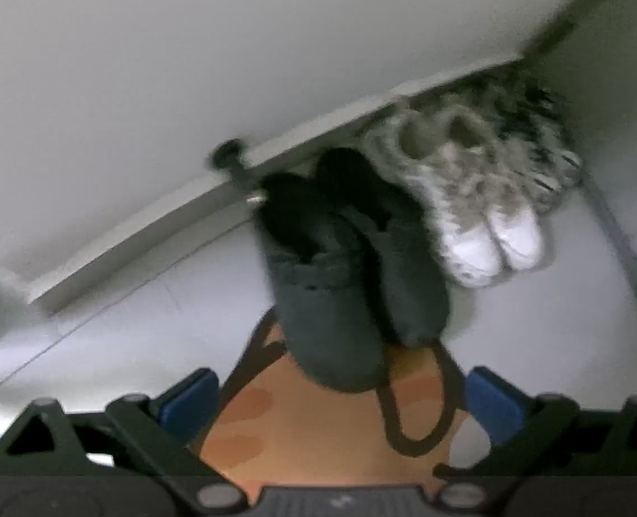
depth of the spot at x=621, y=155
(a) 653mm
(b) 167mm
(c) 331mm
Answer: a
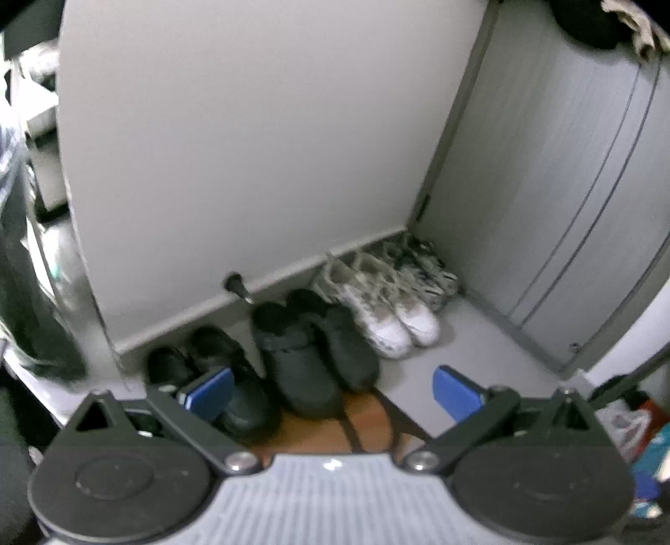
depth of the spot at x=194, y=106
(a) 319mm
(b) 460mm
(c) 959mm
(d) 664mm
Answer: a
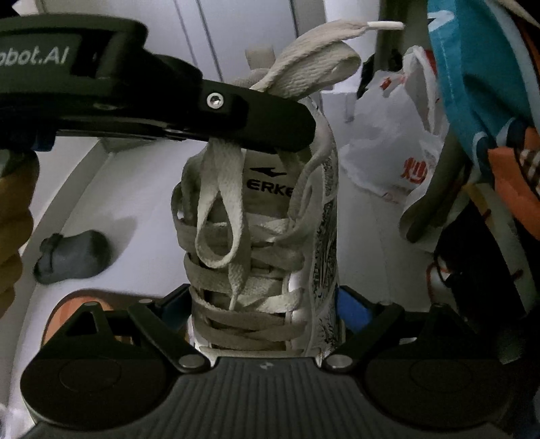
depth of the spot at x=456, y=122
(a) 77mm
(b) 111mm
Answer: b
